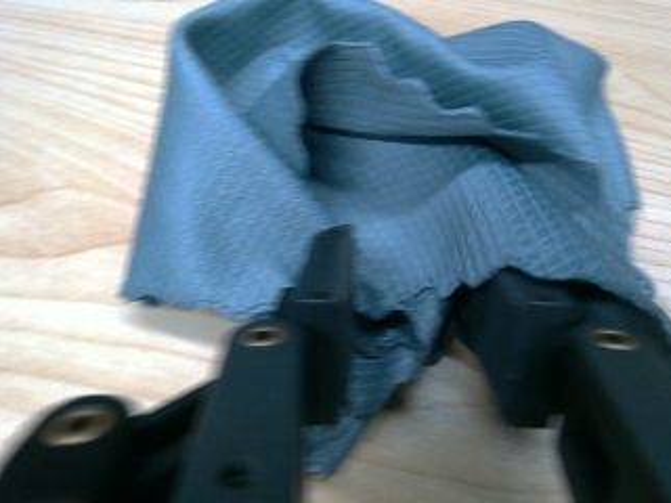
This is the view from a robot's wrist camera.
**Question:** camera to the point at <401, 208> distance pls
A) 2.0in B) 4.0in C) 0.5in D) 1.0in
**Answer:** B

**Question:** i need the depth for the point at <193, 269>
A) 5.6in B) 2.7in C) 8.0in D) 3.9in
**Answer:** D

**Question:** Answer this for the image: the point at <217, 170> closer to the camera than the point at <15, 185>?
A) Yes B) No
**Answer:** A

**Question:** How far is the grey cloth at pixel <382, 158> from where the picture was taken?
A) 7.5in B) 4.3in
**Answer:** B

